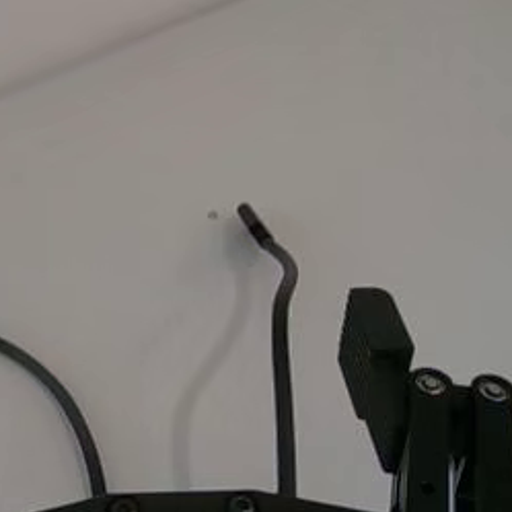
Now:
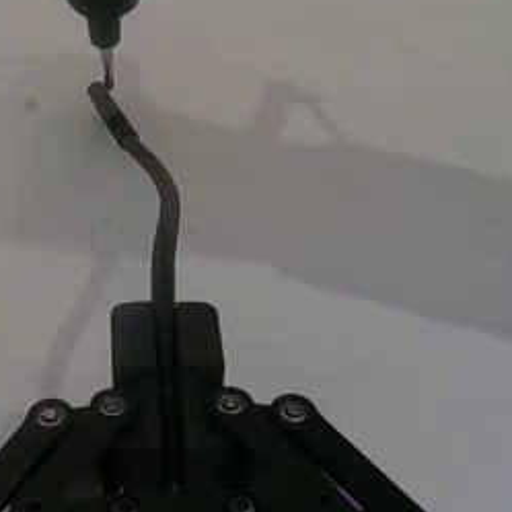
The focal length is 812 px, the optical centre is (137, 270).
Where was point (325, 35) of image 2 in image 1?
[437, 176]
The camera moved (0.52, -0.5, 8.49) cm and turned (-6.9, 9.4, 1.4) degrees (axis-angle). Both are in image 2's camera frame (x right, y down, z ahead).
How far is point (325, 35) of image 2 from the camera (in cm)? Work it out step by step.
Match in image 1: (437, 176)
Lens distortion: small
With the camera's turn undone = (437, 176) rotated by (6.9, -9.4, -1.4) degrees = (294, 76)
Disparity in y = 76 - 35 = 41 px
Pixels from centre = 76 - 270 = -194 px
Depth = (focal length × move down - pixels from centre × move ahead) / disparity = (812 × (-0.5) - (-194) × 8.49) / 41 = (-406 - (-1647.06)) / 41 = 1241.06 / 41 = 30.3 cm
